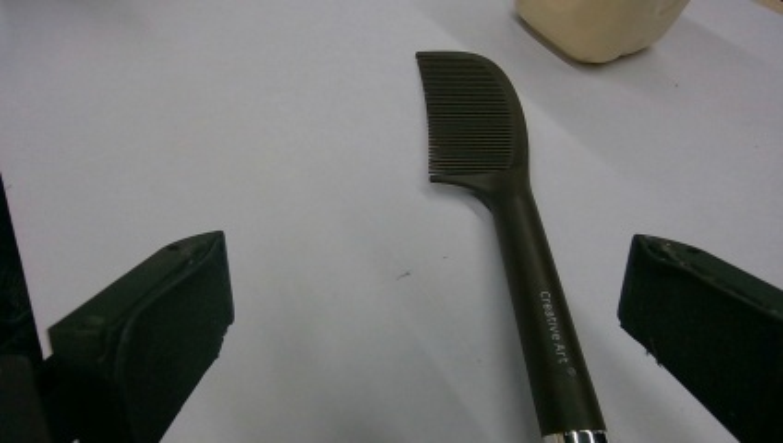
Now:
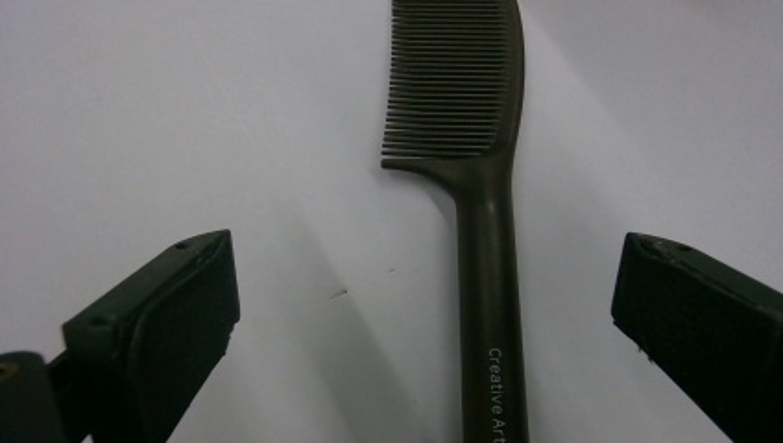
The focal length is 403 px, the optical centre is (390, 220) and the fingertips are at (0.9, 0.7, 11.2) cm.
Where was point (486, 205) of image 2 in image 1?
[514, 199]
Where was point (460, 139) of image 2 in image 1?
[486, 161]
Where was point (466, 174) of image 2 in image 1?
[494, 183]
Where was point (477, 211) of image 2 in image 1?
[508, 205]
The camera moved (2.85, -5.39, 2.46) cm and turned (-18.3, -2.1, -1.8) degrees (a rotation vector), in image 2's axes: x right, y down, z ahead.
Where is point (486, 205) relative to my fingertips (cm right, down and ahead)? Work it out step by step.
Match in image 1: (514, 199)
Lens distortion: small
Without the rotation = (514, 199) rotated by (18.3, 2.1, 1.8) degrees = (543, 67)
Shift in y = 67 - 205 = -138 px
Pixels from centre = 67 - 220 = -153 px
Depth = (focal length · move down - pixels from centre · move ahead) / shift = (403 · (-5.39) - (-153) · 2.46) / (-138) = (-2172.17 - (-376.38)) / (-138) = -1795.79 / (-138) = 13.0 cm
Right of the camera = (x - centre x) · depth / focal length = (486 - 390) · 13.0 / 403 = 3.1 cm
Down from the camera = (y - centre y) · depth / focal length = (205 - 220) · 13.0 / 403 = -0.5 cm
Offset = (right, down, depth) - fingertips = (3.1, -0.5, 13.0) - (0.9, 0.7, 11.2) = (2.2, -1.2, 1.8) cm
Between the fingers? no
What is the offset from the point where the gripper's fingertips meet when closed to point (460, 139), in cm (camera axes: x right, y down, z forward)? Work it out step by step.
Match in image 1: (486, 161)
Lens distortion: small
Without the rotation = (486, 161) rotated by (18.3, 2.1, 1.8) degrees = (517, 20)
Shift in y = 20 - 139 = -119 px
Pixels from centre = 20 - 220 = -200 px
Depth = (focal length · move down - pixels from centre · move ahead) / shift = (403 · (-5.39) - (-200) · 2.46) / (-119) = (-2172.17 - (-492)) / (-119) = -1680.17 / (-119) = 14.1 cm
Right of the camera = (x - centre x) · depth / focal length = (460 - 390) · 14.1 / 403 = 2.4 cm
Down from the camera = (y - centre y) · depth / focal length = (139 - 220) · 14.1 / 403 = -2.8 cm
Offset = (right, down, depth) - fingertips = (2.4, -2.8, 14.1) - (0.9, 0.7, 11.2) = (1.5, -3.5, 2.9) cm
Between the fingers? no
